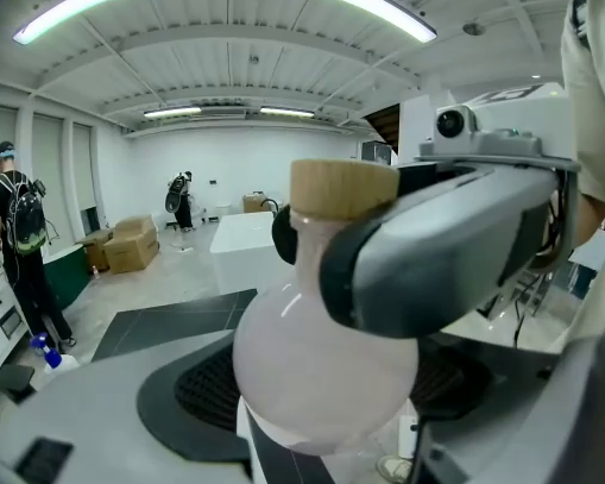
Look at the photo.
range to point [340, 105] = 3.47 m
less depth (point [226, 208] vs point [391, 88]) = Point [391, 88]
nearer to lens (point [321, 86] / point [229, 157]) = Point [321, 86]
